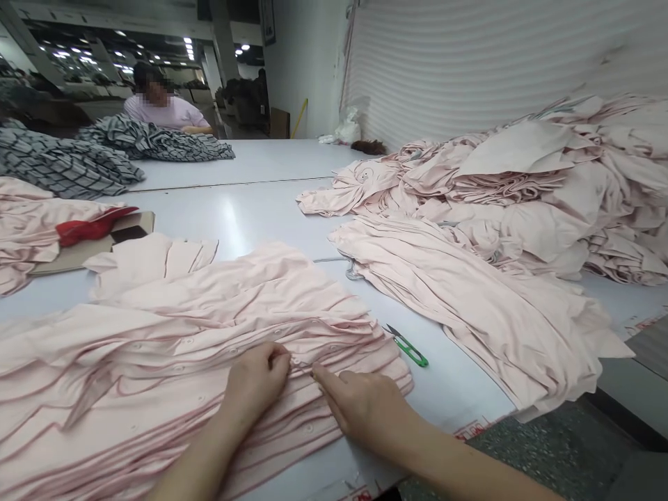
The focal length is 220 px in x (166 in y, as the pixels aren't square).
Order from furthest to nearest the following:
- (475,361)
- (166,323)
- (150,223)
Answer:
(150,223) → (475,361) → (166,323)

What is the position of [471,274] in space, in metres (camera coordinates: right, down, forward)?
(0.300, 0.071, 0.497)

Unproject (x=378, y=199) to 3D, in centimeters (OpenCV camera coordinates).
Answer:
(17.1, -26.5, 85.1)

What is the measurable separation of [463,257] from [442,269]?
0.199ft

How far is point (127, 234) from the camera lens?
0.629 metres

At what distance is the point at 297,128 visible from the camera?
250.9cm

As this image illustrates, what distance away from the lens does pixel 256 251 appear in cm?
57.5

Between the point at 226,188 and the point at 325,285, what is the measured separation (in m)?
1.849

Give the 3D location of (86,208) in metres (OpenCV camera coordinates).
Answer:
(-0.785, -0.178, 0.639)

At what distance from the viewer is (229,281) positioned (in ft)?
1.470

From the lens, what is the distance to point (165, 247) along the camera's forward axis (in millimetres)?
543

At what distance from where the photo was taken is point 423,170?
74.8 cm

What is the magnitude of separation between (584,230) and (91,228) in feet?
4.302

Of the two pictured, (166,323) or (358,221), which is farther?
(358,221)

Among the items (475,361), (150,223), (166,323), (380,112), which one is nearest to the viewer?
(166,323)

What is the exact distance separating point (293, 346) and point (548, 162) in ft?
2.508

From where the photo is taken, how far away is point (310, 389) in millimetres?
324

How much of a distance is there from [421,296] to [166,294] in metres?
0.503

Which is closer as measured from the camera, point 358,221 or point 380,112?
point 358,221

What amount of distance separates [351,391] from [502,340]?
1.054 feet

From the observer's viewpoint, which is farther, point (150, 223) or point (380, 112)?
point (380, 112)

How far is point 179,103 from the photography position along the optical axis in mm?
1545

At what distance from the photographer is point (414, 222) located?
0.599m
